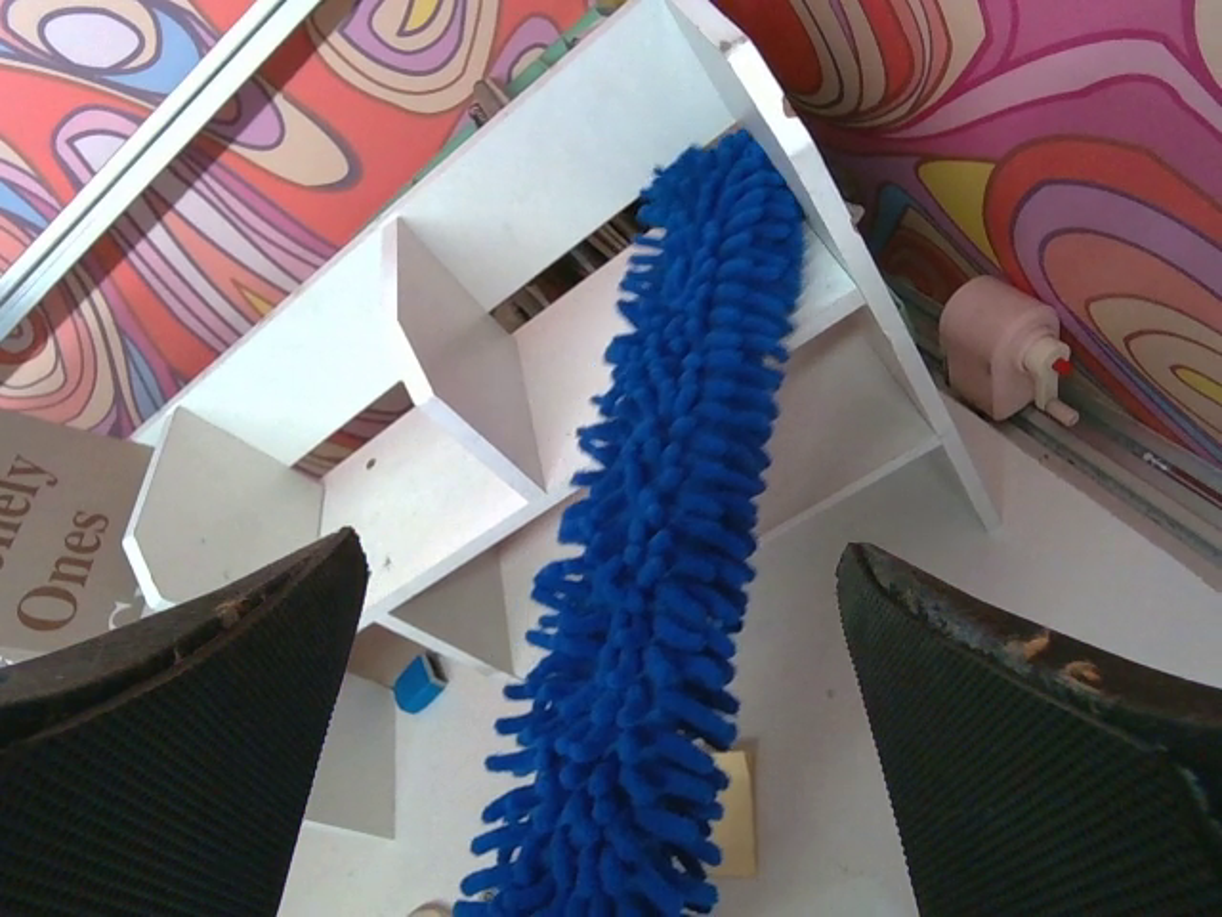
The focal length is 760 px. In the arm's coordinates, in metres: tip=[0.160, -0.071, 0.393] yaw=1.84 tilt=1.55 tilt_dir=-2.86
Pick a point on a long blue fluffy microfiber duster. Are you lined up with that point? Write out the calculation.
Long blue fluffy microfiber duster: at (604, 835)
Spot straight below the gripper: (1023, 874)
Gap right in the picture ≈ -0.075 m
Gap up in the picture ≈ -0.023 m, ignoring height (the point only appears above the landing spot because of the viewpoint)
Picture right, in the arm's axes = (cos(yaw), sin(yaw)) = (cos(1.84), sin(1.84)) = (-0.266, 0.964)
Picture up, in the arm's axes = (-sin(yaw), cos(yaw)) = (-0.964, -0.266)
Move = gap right × picture right + gap up × picture up = -0.075 × (-0.266, 0.964) + (-0.023) × (-0.964, -0.266) = (0.042, -0.066) m
Goal = tip + move = (0.160, -0.071) + (0.042, -0.066) = (0.202, -0.137) m
Distance to move = √(0.042² + (-0.066)²) = 0.078 m
Lined up (within 0.02 m)? 0.078 ≥ 0.02, so no
